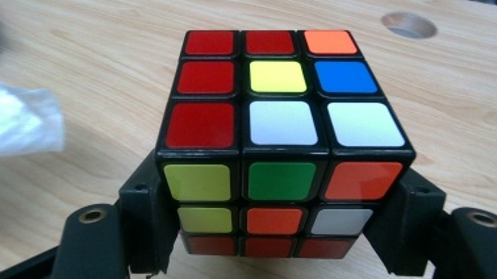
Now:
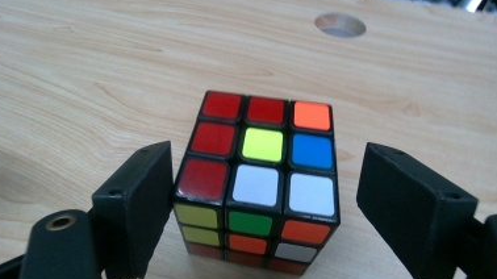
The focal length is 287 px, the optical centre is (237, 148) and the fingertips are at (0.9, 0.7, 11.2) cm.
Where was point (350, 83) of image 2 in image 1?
[423, 86]
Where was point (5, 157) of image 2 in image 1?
[84, 132]
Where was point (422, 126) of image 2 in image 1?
out of view
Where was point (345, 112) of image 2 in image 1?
[419, 115]
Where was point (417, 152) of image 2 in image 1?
out of view
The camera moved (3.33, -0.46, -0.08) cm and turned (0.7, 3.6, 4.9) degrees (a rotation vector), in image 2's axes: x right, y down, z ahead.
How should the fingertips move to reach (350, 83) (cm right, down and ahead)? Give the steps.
In image 1: (423, 86)
Lens distortion: small
With the camera's turn undone = (423, 86) rotated by (-0.7, -3.6, -4.9) degrees = (392, 78)
Shift in x = 392 - 350 = 42 px
Pixels from centre = 392 - 237 = 155 px
Depth = (focal length * move right - pixels from centre * move ahead) / shift = (287 * 3.33 - 155 * (-0.08)) / 42 = (955.71 - (-12.4)) / 42 = 968.11 / 42 = 23.1 cm
Right of the camera = (x - centre x) * depth / focal length = (350 - 237) * 23.1 / 287 = 9.1 cm
Down from the camera = (y - centre y) * depth / focal length = (83 - 148) * 23.1 / 287 = -5.2 cm
From the fingertips = (right, down, depth) - fingertips = (9.1, -5.2, 23.1) - (0.9, 0.7, 11.2) = (8.2, -5.9, 11.9) cm
Is that point where the fingertips would close? no
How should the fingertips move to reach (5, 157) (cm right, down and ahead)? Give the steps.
In image 1: (84, 132)
Lens distortion: small
With the camera's turn undone = (84, 132) rotated by (-0.7, -3.6, -4.9) degrees = (59, 149)
Shift in x = 59 - 5 = 54 px
Pixels from centre = 59 - 237 = -178 px
Depth = (focal length * move right - pixels from centre * move ahead) / shift = (287 * 3.33 - (-178) * (-0.08)) / 54 = (955.71 - 14.24) / 54 = 941.47 / 54 = 17.4 cm
Right of the camera = (x - centre x) * depth / focal length = (5 - 237) * 17.4 / 287 = -14.1 cm
Down from the camera = (y - centre y) * depth / focal length = (157 - 148) * 17.4 / 287 = 0.5 cm
From the fingertips = (right, down, depth) - fingertips = (-14.1, 0.5, 17.4) - (0.9, 0.7, 11.2) = (-15.0, -0.2, 6.2) cm
Is that point where the fingertips would close? no
